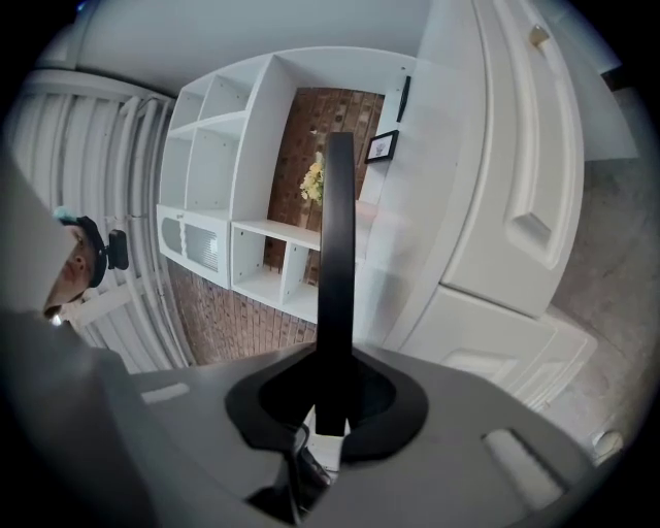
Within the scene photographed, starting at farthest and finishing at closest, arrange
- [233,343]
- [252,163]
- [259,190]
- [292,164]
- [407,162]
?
[233,343] > [292,164] > [259,190] > [252,163] > [407,162]

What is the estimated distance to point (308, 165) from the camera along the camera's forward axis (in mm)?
674

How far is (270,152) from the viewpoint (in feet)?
1.85

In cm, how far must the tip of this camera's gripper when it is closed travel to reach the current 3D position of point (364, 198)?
59.7

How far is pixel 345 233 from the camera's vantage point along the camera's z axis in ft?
0.31

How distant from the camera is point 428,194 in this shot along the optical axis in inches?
4.56

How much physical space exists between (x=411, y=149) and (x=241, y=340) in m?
1.56

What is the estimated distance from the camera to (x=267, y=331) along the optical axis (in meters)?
1.05

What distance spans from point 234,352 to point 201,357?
3.040 ft

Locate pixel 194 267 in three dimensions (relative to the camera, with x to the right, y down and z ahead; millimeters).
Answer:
(-651, 18, 610)

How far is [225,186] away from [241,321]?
0.95 m

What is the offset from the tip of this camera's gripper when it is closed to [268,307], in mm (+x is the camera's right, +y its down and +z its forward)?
(-403, 239, 870)

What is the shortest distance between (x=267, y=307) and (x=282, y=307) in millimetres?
488

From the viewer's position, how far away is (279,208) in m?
0.76

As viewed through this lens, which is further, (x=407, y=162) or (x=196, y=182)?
(x=196, y=182)

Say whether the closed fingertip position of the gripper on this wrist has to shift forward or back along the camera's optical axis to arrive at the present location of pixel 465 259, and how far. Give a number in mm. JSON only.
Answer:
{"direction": "back", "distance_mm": 26}

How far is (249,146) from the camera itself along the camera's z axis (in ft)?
1.46

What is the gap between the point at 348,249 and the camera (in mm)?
95

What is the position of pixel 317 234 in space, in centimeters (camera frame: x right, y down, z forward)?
(-5.6, -12.3, 64.5)

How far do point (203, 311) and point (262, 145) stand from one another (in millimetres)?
1456

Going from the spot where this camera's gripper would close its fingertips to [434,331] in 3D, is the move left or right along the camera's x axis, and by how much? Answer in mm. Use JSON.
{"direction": "right", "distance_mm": 86}

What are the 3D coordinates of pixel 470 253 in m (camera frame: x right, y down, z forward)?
(0.088, -0.007, 0.078)

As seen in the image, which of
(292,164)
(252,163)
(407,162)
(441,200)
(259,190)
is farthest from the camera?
(292,164)

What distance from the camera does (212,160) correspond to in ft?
1.88

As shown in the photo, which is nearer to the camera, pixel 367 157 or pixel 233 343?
pixel 367 157

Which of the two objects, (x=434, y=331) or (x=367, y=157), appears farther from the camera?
(x=367, y=157)

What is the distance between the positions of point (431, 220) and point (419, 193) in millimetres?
63
